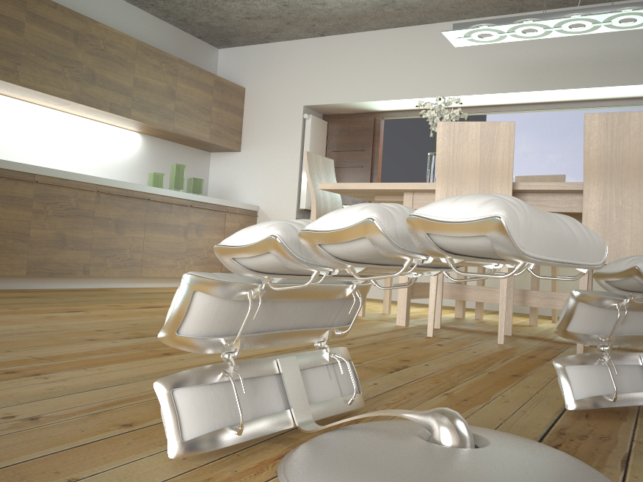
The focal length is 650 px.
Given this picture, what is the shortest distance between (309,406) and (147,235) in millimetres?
4095

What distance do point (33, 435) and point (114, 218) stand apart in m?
3.83

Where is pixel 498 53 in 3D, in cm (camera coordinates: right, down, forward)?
(147, -156, 538)

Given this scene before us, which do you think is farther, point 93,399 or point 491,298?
point 491,298

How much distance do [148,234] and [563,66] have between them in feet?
11.6

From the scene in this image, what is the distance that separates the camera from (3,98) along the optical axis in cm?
461

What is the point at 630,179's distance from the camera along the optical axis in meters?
2.70

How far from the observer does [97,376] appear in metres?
1.65

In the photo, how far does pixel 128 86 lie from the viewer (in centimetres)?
517

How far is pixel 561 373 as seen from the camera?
160 cm

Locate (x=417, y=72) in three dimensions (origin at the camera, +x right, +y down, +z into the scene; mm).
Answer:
(847, -1486, 5710)

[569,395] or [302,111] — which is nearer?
[569,395]

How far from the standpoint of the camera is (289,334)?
1.24 m

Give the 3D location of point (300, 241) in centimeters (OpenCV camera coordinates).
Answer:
(-3, 0, 90)

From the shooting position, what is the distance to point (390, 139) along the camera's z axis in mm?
6264

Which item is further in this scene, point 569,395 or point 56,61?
point 56,61

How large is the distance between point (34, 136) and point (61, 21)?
0.89 metres

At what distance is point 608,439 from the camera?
4.54ft

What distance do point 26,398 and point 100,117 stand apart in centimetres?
422

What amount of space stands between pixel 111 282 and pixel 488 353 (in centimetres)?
318

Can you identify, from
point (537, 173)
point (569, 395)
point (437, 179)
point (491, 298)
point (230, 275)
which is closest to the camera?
point (230, 275)

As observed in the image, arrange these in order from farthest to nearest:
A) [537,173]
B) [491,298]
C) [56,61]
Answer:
[537,173] > [56,61] > [491,298]

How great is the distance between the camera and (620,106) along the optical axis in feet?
17.4
